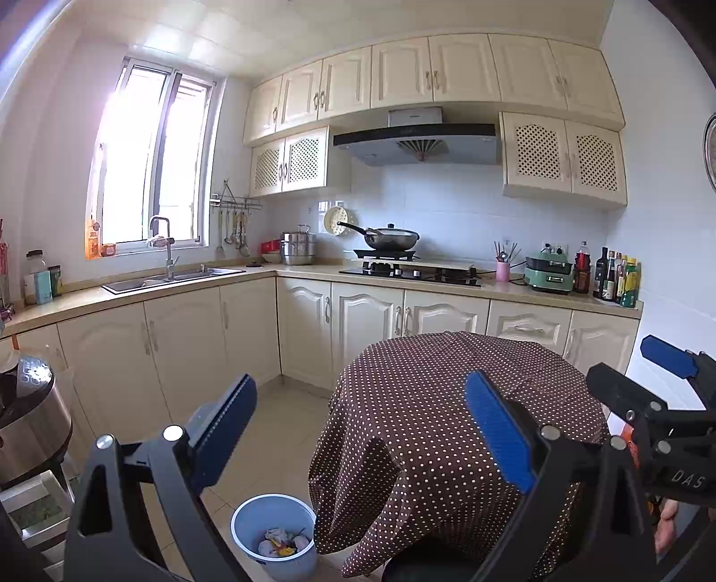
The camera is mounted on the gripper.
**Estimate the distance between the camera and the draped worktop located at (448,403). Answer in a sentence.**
The depth of the draped worktop located at (448,403) is 0.441 metres.

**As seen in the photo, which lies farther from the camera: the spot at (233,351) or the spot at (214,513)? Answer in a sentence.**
Of the spot at (233,351) and the spot at (214,513), the more remote from the camera is the spot at (233,351).

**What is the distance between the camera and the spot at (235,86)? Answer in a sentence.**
In camera coordinates, the spot at (235,86) has a depth of 1.568 metres.

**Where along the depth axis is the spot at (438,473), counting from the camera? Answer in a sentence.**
The camera depth at the spot at (438,473) is 0.300 metres.

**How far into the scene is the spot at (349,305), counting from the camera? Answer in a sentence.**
The camera sees the spot at (349,305) at a depth of 1.452 metres.

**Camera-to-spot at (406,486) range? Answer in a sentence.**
The depth of the spot at (406,486) is 0.309 metres.

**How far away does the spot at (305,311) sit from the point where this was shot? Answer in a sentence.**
The spot at (305,311) sits 1.589 metres from the camera.

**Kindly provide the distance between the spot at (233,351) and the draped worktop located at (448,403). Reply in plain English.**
Straight-line distance, the spot at (233,351) to the draped worktop located at (448,403): 1.275 metres.

